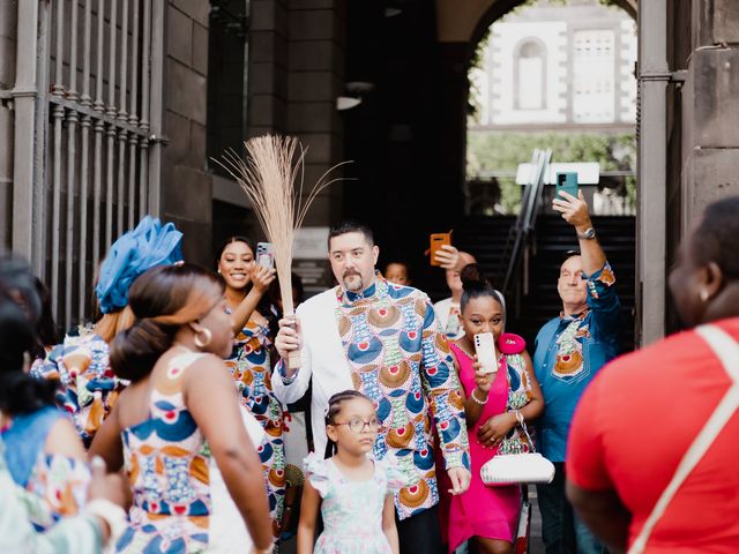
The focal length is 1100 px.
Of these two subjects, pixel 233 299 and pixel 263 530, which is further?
pixel 233 299

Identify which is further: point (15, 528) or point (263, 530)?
point (263, 530)

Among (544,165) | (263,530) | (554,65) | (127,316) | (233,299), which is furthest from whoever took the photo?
(554,65)

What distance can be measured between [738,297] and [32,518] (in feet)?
5.40

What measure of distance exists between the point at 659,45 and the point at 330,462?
8.39 feet

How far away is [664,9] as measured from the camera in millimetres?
5344

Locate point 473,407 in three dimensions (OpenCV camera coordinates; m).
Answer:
(0.51, 0.63, 5.32)

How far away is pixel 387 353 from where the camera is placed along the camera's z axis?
487 cm

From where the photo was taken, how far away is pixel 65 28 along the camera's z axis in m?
5.87

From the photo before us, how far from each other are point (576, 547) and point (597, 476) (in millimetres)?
3074

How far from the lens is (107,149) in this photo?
6.06 metres

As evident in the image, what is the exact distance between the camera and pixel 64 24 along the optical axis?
584 cm

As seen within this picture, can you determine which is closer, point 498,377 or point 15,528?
point 15,528

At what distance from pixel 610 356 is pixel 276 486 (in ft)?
6.50

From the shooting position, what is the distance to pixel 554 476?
214 inches

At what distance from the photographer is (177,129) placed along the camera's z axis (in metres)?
7.48

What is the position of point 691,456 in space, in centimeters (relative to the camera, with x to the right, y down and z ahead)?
(67, 37, 228)

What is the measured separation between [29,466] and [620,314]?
3376mm

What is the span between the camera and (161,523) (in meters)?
2.96

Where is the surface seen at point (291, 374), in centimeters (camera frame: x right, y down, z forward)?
(-34, 43, 484)

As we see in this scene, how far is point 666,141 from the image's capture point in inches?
229

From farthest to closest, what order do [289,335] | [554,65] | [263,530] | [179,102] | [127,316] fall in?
[554,65] → [179,102] → [289,335] → [127,316] → [263,530]

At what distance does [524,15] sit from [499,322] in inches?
1867
